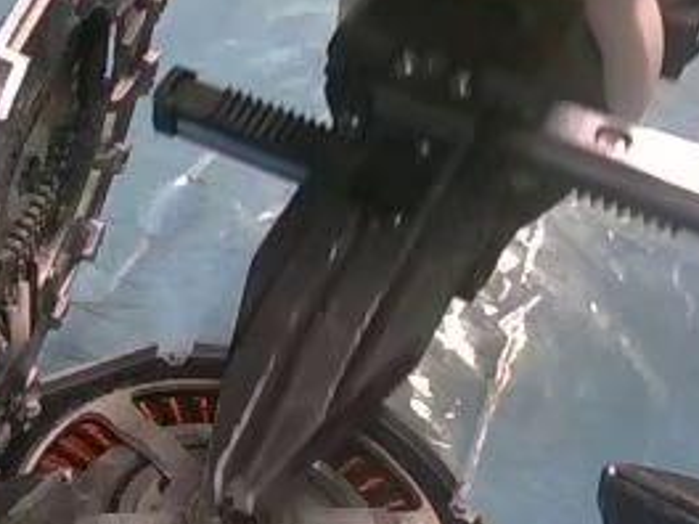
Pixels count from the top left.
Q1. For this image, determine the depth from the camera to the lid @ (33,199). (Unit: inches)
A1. 6.1 in

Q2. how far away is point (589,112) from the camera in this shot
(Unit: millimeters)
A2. 184 mm

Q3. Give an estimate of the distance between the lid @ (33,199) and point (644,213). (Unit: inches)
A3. 4.0 in

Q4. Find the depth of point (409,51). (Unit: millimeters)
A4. 183 mm

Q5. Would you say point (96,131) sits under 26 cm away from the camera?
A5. yes

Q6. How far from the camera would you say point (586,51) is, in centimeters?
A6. 18.8 cm

